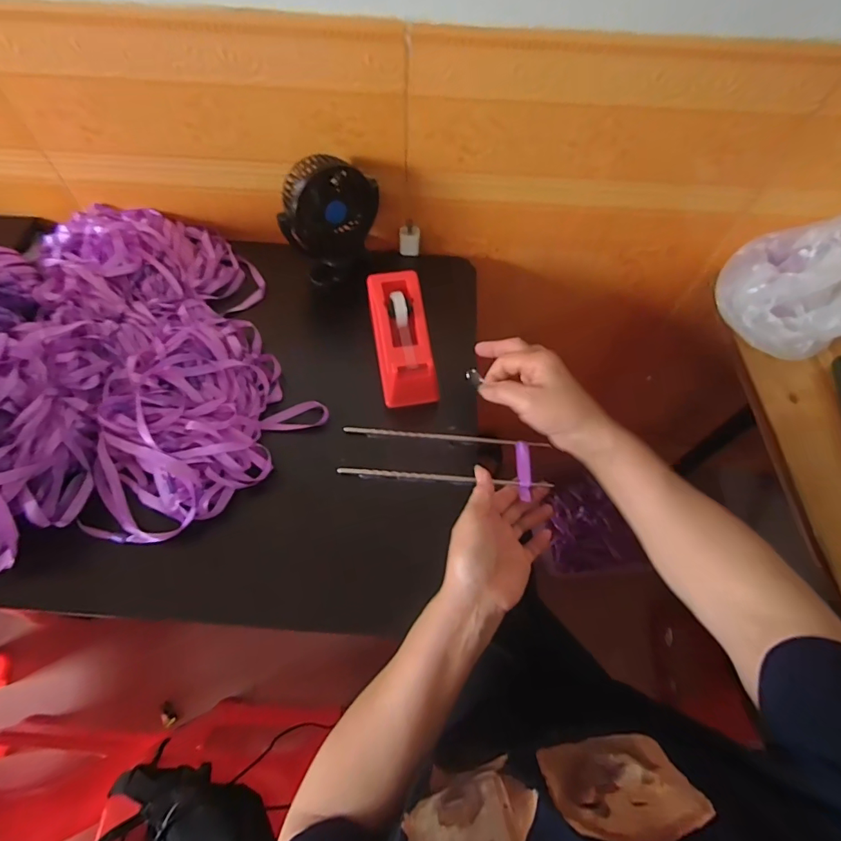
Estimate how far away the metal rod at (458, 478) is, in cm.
47.4
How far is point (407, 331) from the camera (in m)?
0.483
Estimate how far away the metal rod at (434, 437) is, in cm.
48.7
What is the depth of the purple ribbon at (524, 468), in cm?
48.0
